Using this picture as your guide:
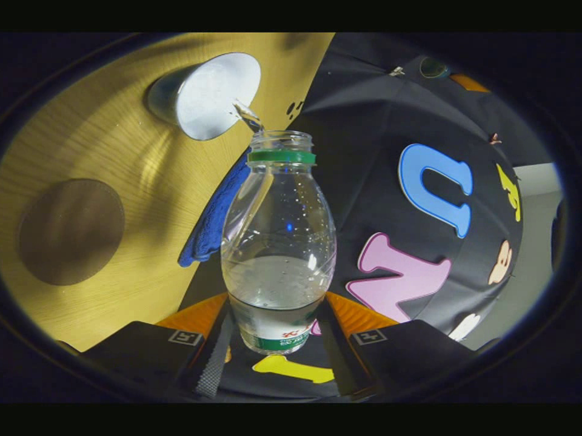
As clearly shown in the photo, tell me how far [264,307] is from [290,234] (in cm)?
5.0

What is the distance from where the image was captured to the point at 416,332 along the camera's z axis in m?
0.07

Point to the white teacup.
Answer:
[208,94]

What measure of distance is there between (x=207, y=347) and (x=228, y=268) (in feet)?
0.17

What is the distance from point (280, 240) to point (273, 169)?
0.04 m

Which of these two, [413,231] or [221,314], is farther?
[413,231]

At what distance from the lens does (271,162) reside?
3.68 inches

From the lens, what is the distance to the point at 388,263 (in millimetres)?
544

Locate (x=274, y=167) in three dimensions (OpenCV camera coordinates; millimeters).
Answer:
(-7, -28, 95)

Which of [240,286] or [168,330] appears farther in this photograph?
[240,286]

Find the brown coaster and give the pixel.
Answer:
[70,231]

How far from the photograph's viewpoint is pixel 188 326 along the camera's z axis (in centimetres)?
8.2

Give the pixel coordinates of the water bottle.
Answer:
(278, 241)

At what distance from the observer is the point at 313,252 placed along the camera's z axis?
0.317 feet

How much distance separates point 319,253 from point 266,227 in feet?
0.10

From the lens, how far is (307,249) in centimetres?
9.5

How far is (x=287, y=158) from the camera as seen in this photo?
0.301ft

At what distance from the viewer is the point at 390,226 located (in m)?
0.60

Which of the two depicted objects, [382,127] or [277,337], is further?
[382,127]

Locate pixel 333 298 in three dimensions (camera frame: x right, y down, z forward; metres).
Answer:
(0.031, 0.062, 0.126)
